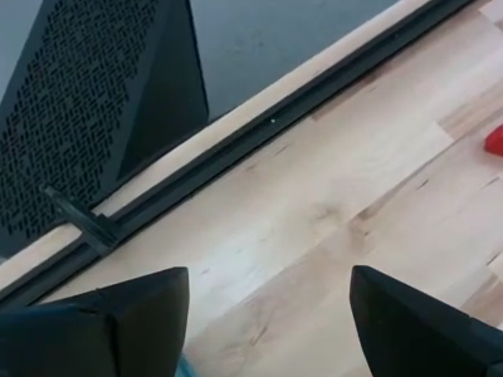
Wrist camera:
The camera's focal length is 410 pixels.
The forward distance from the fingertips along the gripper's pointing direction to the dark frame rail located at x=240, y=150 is 24.6 cm.
